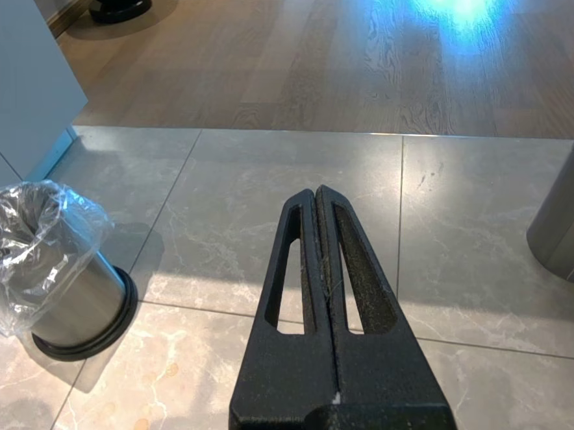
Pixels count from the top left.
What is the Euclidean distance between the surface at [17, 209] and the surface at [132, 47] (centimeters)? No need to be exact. About 117 centimeters, straight-line.
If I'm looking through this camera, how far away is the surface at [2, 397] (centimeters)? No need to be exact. 80 centimeters from the camera.
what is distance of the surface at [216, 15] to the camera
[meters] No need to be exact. The depth is 1.78 meters.
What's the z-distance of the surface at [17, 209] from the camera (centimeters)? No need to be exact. 74 centimeters or so.
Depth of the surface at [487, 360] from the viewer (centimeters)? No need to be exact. Around 73 centimeters.
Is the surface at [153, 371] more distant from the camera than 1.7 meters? no
